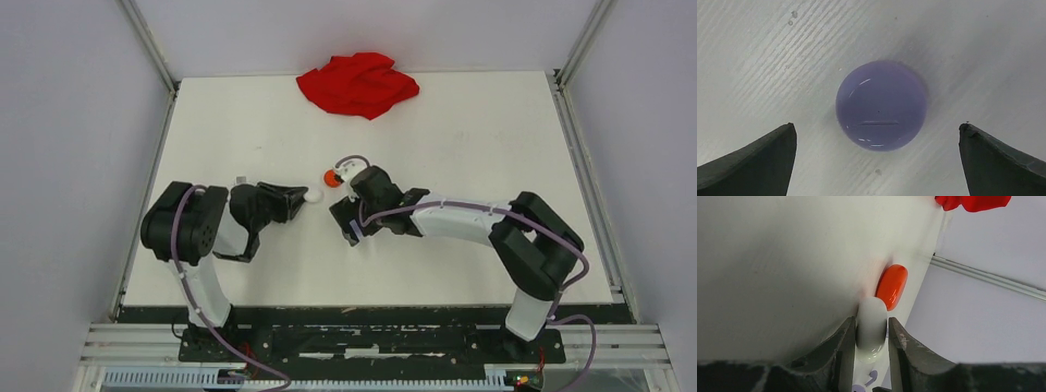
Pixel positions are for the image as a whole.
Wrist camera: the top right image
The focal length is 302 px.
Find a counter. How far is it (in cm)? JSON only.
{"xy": [750, 2], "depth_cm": 16.9}
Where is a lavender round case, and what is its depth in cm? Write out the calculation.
Pixel: (881, 104)
Opposite edges: (836, 105), (927, 105)
Span in pixels = 927 - 836 = 91 px
Physical span ~ 4.9 cm
Distance = focal length * physical span / span in pixels = 302 * 4.9 / 91 = 16.3 cm
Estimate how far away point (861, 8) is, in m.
0.17
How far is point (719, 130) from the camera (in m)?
0.19
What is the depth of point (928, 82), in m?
0.17
